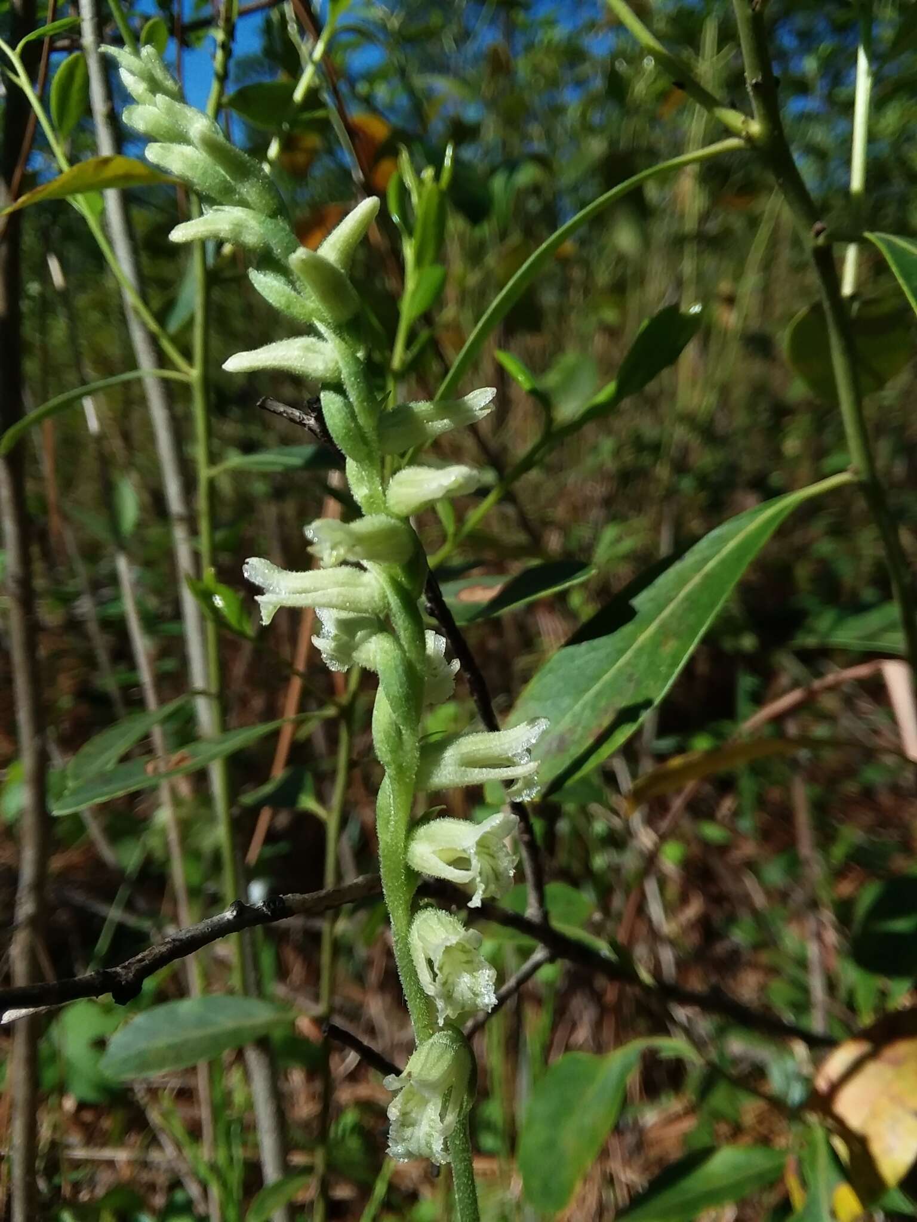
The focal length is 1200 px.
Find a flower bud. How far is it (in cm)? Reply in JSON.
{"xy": [314, 588], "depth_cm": 9.9}
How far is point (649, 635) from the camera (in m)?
0.135
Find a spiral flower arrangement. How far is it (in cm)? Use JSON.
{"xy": [369, 602], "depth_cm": 9.9}
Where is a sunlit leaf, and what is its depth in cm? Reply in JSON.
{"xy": [188, 1034], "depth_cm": 16.0}
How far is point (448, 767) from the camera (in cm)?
9.8
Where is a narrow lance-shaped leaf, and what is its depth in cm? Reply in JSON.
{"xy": [642, 645], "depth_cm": 13.5}
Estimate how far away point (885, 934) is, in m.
0.176
